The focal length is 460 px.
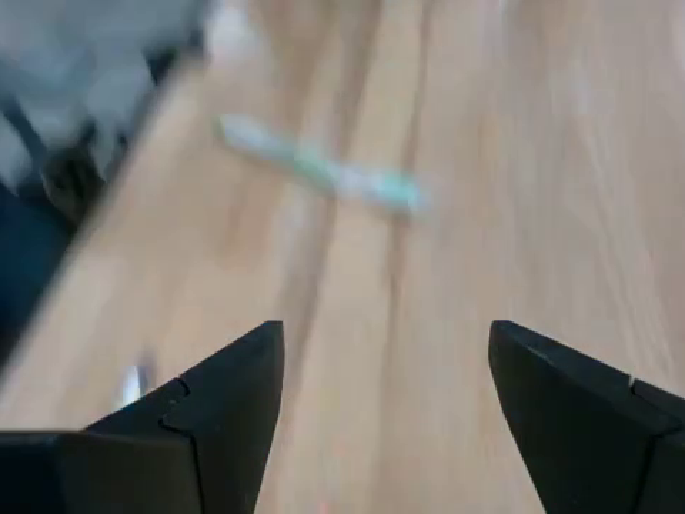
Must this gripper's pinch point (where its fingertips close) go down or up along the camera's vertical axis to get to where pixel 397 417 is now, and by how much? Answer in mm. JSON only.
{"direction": "down", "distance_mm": 62}

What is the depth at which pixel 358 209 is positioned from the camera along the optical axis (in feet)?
1.018

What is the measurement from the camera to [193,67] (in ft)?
1.412

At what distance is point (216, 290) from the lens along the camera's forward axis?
0.956 ft

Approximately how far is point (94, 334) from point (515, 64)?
364mm

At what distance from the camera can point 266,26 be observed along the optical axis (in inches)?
17.79

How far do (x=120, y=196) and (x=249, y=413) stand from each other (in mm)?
322

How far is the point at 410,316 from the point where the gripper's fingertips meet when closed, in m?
0.156

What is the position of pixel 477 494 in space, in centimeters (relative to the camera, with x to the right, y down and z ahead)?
(6.1, 10.8, 20.9)

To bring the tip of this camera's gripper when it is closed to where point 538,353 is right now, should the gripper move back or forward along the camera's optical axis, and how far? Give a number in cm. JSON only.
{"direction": "back", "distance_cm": 2.4}

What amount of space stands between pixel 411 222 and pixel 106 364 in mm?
207

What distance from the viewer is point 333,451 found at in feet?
0.750

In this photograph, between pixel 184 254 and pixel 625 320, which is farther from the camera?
pixel 184 254

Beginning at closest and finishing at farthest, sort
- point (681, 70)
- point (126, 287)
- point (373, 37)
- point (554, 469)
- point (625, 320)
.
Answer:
point (554, 469) → point (625, 320) → point (126, 287) → point (681, 70) → point (373, 37)

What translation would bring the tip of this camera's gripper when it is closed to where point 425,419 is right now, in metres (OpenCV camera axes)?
(0.031, 0.062, 0.121)

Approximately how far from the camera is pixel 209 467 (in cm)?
6.2

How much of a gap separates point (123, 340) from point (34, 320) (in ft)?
0.232

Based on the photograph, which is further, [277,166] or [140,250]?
[277,166]

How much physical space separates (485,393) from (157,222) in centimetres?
24.6

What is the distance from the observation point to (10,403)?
0.886 feet

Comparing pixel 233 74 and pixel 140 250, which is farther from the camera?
pixel 233 74

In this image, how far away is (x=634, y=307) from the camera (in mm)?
245

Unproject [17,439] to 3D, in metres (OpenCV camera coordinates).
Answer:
(-0.025, 0.014, 0.035)

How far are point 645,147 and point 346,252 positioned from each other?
209 mm

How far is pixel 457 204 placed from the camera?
0.983 ft

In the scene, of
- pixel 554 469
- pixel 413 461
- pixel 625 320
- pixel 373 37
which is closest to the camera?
pixel 554 469

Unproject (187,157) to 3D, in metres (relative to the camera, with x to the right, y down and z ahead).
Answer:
(-0.122, -0.078, 0.364)
